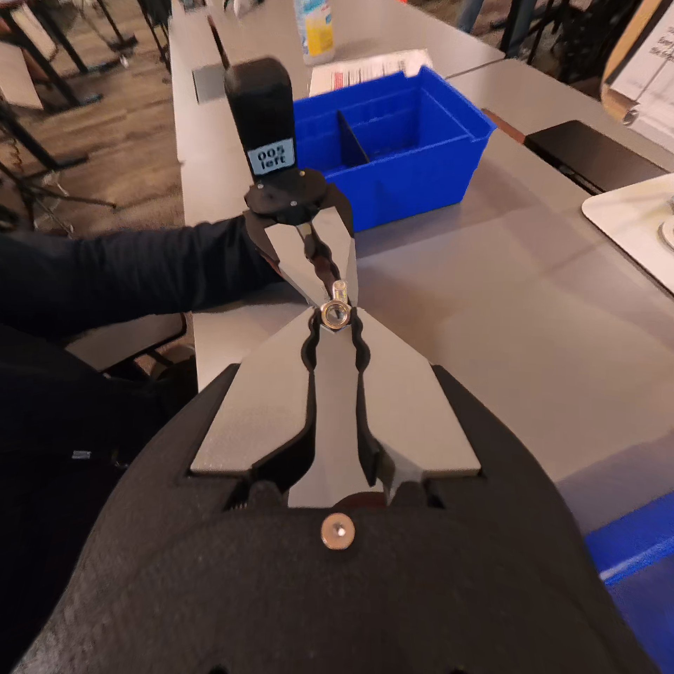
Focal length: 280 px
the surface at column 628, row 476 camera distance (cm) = 23.9
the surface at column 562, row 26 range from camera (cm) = 205.7
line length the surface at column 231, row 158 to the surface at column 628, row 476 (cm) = 74.4
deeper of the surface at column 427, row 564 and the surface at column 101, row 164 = surface at column 101, row 164
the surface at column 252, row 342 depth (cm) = 35.4
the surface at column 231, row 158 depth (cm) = 57.3
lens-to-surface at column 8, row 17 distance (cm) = 237.8
